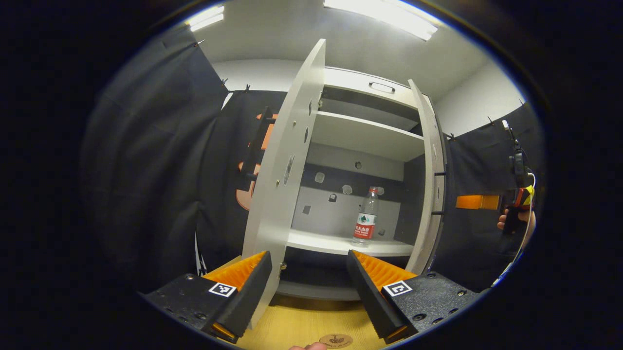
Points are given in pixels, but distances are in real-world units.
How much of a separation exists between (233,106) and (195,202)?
819 mm

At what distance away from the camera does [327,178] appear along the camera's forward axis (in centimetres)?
73.8

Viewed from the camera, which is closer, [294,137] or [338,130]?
[294,137]

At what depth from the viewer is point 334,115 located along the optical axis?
490mm

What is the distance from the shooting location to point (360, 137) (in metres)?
0.601

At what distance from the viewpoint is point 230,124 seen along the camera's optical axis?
917 mm

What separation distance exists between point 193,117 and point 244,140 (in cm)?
38.1

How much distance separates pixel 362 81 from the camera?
48.5cm

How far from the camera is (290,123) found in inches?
7.72

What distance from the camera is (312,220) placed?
70.7 cm

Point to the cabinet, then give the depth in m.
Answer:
(369, 87), 0.475 m

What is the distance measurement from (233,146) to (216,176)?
24.8 centimetres

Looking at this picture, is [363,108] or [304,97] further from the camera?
[363,108]

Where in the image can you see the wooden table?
[302, 326]

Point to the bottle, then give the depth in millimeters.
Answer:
(368,217), 469 millimeters

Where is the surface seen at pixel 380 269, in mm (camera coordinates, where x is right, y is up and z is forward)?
(55, -82, 93)

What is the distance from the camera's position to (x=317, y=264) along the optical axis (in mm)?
648

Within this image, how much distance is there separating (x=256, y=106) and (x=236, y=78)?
23.82 inches

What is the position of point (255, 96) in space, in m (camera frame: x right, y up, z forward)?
(-0.421, 0.702, 0.990)
